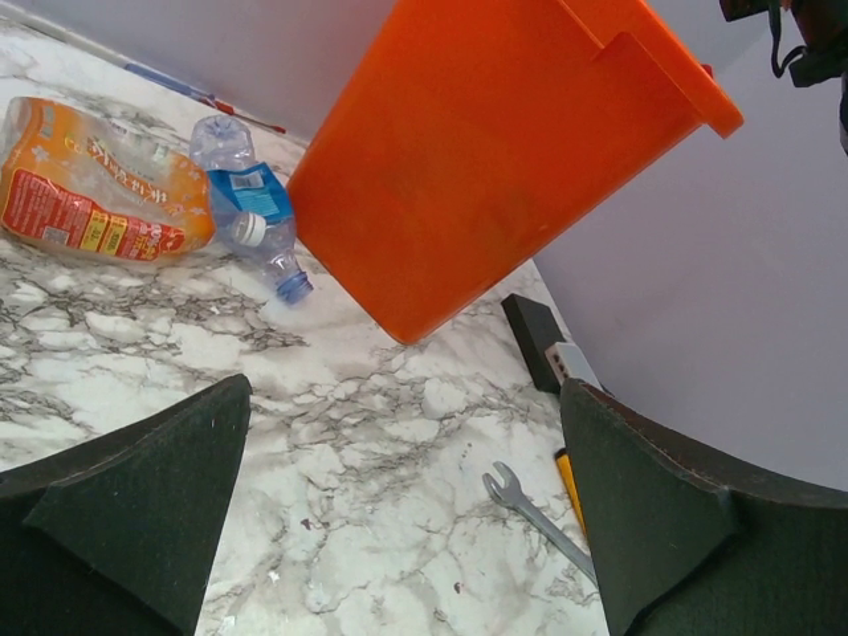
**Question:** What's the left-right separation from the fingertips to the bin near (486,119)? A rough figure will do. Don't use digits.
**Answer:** right: fifty-seven millimetres

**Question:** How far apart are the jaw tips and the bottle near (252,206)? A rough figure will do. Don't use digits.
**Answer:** four hundred twenty-six millimetres

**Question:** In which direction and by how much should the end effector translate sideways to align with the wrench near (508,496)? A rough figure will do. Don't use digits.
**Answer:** right: ninety-two millimetres

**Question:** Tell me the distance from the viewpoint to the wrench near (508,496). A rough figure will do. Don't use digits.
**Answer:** five hundred fifty-six millimetres

